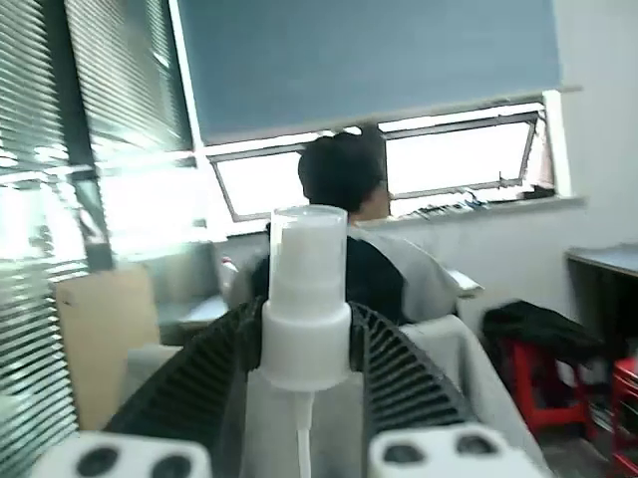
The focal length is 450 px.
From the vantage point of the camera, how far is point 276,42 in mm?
1858

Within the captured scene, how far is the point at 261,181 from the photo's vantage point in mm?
2058

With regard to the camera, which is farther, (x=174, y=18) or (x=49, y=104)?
(x=174, y=18)

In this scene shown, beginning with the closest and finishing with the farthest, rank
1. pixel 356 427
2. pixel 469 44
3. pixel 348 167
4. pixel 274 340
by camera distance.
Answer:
pixel 274 340 → pixel 356 427 → pixel 348 167 → pixel 469 44

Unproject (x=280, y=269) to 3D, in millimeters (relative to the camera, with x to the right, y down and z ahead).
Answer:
(-13, 8, 120)

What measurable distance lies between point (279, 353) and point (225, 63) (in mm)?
1971

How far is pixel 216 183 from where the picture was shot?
2.061m

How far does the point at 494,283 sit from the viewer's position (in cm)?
191.2

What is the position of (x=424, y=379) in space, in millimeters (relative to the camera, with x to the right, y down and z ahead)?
(20, 30, 95)

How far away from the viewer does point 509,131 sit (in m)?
1.937

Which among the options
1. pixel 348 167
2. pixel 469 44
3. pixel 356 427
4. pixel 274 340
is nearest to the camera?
pixel 274 340

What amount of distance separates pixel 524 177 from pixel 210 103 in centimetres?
138.6

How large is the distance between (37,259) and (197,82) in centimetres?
114.3

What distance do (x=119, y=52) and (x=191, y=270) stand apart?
80.0 cm

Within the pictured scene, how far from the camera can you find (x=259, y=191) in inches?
81.34

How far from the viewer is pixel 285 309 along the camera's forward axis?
0.120 meters

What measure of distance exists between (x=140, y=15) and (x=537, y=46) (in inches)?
60.22

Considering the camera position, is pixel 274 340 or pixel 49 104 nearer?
pixel 274 340

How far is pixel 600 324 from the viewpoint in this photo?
1822mm

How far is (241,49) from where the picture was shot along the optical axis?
6.142 ft

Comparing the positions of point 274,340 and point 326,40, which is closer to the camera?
point 274,340

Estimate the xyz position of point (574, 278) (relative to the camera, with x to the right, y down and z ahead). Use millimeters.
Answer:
(1033, 164, 1893)

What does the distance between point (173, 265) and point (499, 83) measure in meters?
1.471
